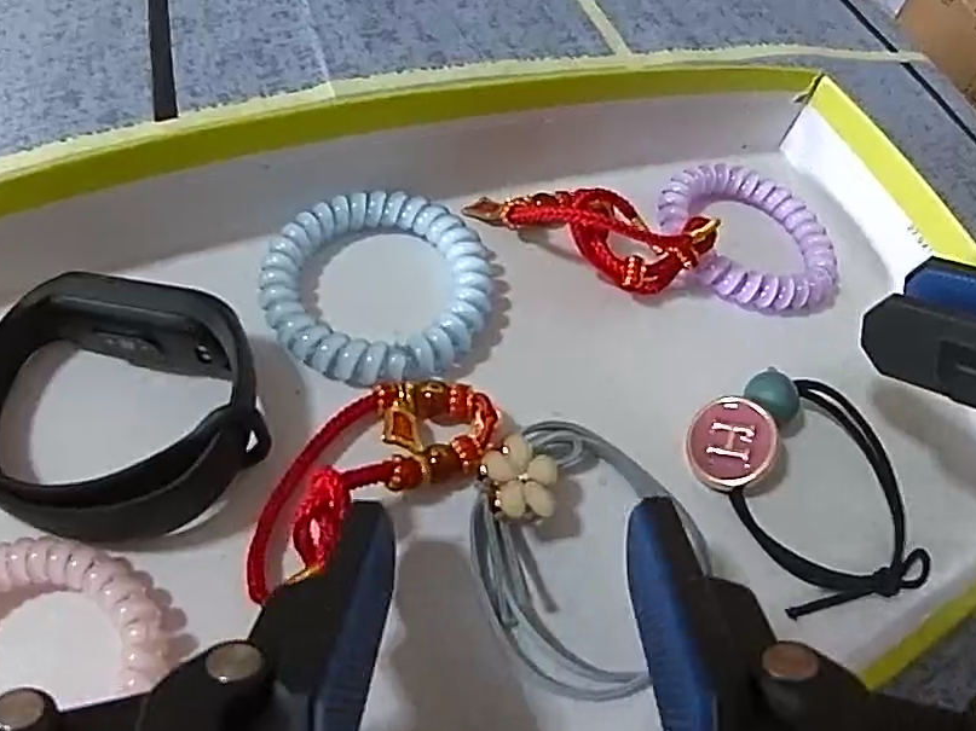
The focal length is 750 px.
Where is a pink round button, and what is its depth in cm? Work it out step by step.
Location: (729, 437)
Endpoints: (709, 403), (753, 480)
Size in the image = sqrt((753 - 709)^2 + (480 - 403)^2) = 89 px
Physical size ≈ 1.9 cm
Depth = focal length * physical size / size in the image = 750 * 1.9 / 89 = 16.0 cm
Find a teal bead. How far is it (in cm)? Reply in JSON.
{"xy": [769, 389], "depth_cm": 16.0}
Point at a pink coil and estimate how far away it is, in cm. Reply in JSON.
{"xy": [23, 568], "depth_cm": 11.4}
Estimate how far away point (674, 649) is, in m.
0.087
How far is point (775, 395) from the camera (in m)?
0.159
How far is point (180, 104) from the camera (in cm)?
19.7
